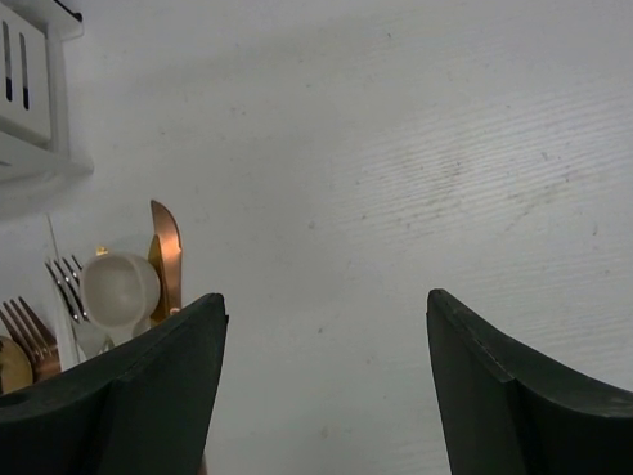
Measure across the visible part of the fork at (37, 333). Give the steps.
Physical span ~ 2.2 cm
Edge pixels: (19, 344), (47, 328)
Apparent span = sqrt((47 - 19)**2 + (344 - 328)**2) = 32 px
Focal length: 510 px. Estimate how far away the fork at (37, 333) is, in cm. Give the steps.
Distance = focal length * physical span / apparent span = 510 * 2.2 / 32 = 35.1 cm
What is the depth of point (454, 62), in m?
0.314
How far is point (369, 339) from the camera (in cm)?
30.2
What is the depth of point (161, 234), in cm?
32.7
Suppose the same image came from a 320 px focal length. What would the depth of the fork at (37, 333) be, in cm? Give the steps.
Distance = focal length * physical span / apparent span = 320 * 2.2 / 32 = 22.0 cm
